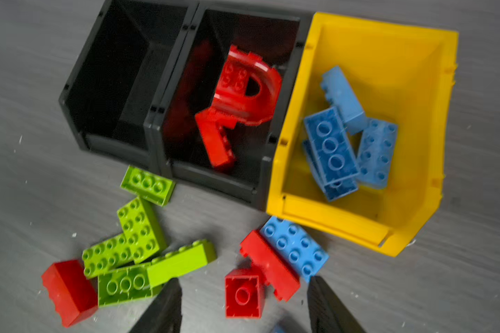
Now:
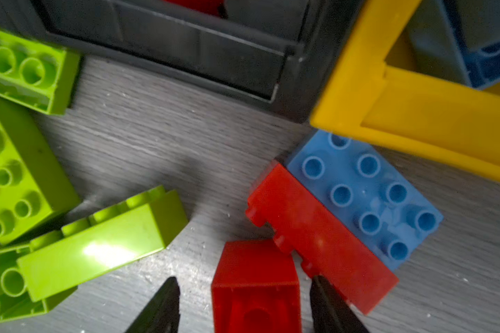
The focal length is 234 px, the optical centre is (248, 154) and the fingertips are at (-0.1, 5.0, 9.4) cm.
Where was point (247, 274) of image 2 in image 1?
[238, 275]
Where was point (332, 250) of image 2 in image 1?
[272, 268]
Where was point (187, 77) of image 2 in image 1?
[218, 193]
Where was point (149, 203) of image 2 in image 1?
[202, 244]
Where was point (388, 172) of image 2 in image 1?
[303, 233]
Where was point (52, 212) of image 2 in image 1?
[159, 249]
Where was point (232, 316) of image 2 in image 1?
[232, 291]
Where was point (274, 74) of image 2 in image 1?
[250, 194]
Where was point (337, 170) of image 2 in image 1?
[280, 232]
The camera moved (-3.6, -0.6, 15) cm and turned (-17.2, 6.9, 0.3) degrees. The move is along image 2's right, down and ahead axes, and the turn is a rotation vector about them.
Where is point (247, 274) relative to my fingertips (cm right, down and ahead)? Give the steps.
In image 1: (238, 275)
Lens distortion: small, but non-square pixels can throw off triangulation
Depth by eye: about 8.7 cm
Right of the camera: about 0.0 cm
Down from the camera: about 4.2 cm
Offset = (right, down, depth) - fingertips = (0.0, 4.2, 8.7) - (-0.1, 5.0, 9.4) = (0.1, -0.8, -0.7) cm
Between the fingers? maybe
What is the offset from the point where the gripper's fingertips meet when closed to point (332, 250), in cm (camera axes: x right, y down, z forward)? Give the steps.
In image 1: (272, 268)
Lens distortion: small
With the camera's turn undone = (272, 268) rotated by (17.2, -6.9, -0.3) degrees = (243, 190)
Parallax in x = 243 - 332 = -89 px
Pixels from centre = 243 - 248 = -5 px
Depth = (focal length * move right - pixels from centre * move ahead) / parallax = (234 * (-3.6) - (-5) * 15) / (-89) = (-842.4 - (-75)) / (-89) = -767.4 / (-89) = 8.6 cm
Right of the camera: about 3.1 cm
Down from the camera: about 3.3 cm
Offset = (right, down, depth) - fingertips = (3.1, 3.3, 8.6) - (-0.1, 5.0, 9.4) = (3.2, -1.7, -0.8) cm
Between the fingers? no
